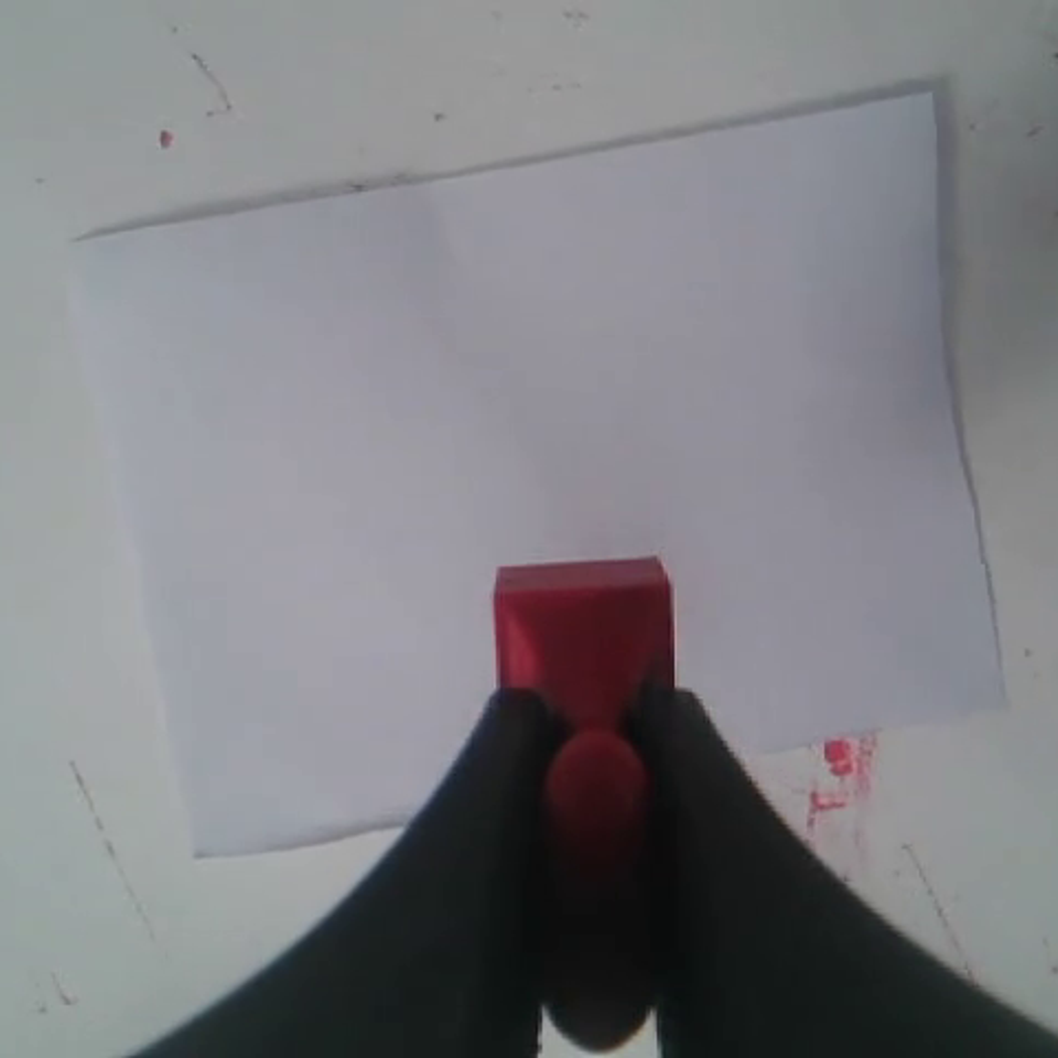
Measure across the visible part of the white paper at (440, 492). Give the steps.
Actual size: about 14.1 cm
Opposite edges: (135, 544), (957, 405)
Apparent size = sqrt((957 - 135)^2 + (544 - 405)^2) = 834 px
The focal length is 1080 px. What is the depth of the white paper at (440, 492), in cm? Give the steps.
Distance = focal length * actual size / apparent size = 1080 * 14.1 / 834 = 18.3 cm
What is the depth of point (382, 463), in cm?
18.4
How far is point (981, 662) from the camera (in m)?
0.189
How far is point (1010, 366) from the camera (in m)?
0.185
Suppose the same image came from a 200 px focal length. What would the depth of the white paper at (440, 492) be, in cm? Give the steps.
Distance = focal length * actual size / apparent size = 200 * 14.1 / 834 = 3.4 cm
